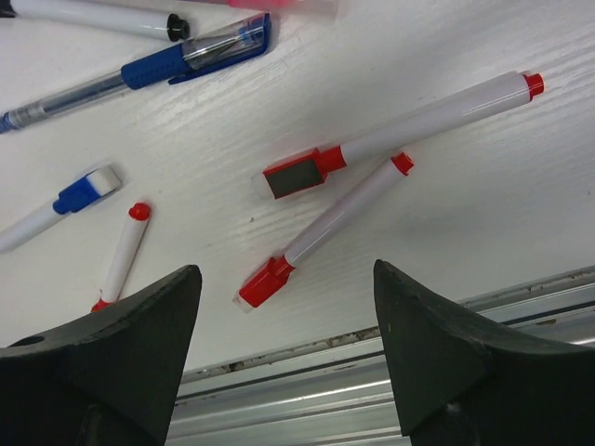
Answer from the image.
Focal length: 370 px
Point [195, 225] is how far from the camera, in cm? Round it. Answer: Its depth is about 18 cm.
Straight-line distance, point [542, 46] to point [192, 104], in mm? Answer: It's about 132 mm.
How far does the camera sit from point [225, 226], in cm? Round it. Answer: 18 cm, roughly.
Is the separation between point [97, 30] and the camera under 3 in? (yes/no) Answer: no
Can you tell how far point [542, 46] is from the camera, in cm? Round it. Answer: Close to 12 cm.
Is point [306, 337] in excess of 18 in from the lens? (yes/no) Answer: no
